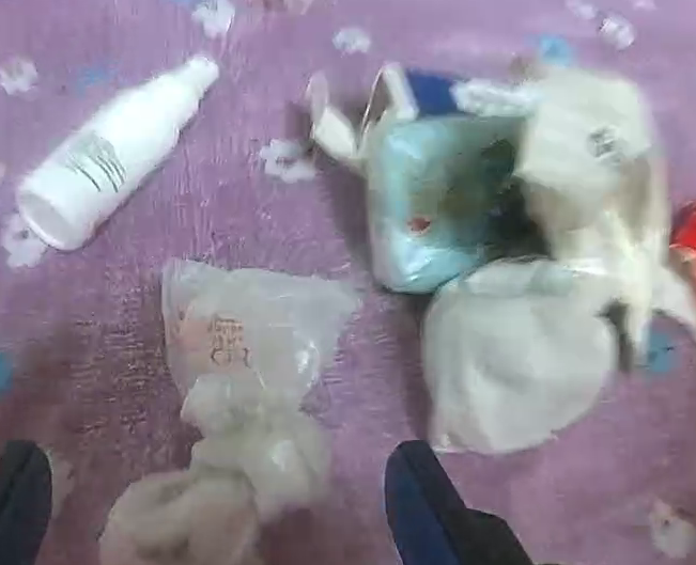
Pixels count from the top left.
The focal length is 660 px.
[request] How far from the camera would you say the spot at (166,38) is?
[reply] Roughly 282 mm.
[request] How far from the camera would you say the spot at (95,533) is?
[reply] Roughly 158 mm.
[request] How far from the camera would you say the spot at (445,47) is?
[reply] Roughly 321 mm.
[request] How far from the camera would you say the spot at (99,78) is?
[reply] Roughly 259 mm.
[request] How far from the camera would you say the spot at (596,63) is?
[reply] Roughly 351 mm.
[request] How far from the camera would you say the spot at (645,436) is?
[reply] Roughly 214 mm.
